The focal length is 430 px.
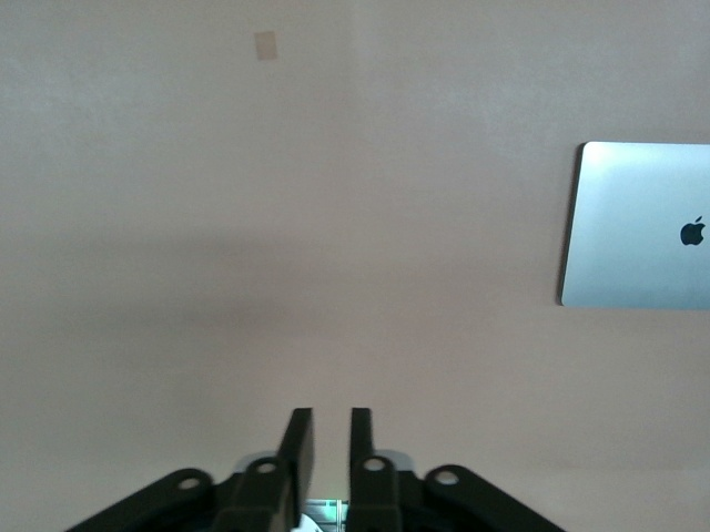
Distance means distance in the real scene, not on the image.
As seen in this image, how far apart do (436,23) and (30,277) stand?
24.05 inches

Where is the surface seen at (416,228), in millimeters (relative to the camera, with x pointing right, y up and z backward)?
(74, 54, -550)

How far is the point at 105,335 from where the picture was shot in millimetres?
592

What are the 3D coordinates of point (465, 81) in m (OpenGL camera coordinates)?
(0.126, 0.224, -0.505)

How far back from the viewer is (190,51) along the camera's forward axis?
500 millimetres

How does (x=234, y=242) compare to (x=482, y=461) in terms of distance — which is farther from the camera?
(x=482, y=461)

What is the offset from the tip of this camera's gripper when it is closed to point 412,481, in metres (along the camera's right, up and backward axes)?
(0.025, 0.005, 0.047)

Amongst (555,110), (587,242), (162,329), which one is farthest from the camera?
(162,329)

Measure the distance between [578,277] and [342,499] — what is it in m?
0.47

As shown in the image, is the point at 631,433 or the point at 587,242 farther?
the point at 631,433

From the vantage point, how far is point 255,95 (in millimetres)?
511

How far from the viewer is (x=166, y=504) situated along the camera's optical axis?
0.329 ft

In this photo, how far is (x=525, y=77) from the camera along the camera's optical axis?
50.3 cm

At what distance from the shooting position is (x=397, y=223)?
54.8 cm

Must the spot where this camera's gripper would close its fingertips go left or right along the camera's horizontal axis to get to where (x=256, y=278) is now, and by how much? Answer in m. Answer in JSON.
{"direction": "left", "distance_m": 0.124}

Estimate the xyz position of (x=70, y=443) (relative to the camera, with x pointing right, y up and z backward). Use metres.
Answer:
(-0.431, -0.259, -0.637)

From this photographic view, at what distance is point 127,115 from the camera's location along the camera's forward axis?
518 millimetres

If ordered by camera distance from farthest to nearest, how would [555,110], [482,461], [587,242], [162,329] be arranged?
[482,461]
[162,329]
[587,242]
[555,110]

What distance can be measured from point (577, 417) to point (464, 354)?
19.7 centimetres

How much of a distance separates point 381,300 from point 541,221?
0.23m

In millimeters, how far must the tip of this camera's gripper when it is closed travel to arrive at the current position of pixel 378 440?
503

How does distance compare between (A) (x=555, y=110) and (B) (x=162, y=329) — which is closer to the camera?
(A) (x=555, y=110)

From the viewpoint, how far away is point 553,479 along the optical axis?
0.64 meters

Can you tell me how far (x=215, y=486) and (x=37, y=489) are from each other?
2.494ft

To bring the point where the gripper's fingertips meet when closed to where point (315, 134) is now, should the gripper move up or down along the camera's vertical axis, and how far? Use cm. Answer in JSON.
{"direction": "up", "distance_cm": 22.8}

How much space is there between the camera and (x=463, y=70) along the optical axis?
1.646 feet

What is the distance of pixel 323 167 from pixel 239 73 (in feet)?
0.48
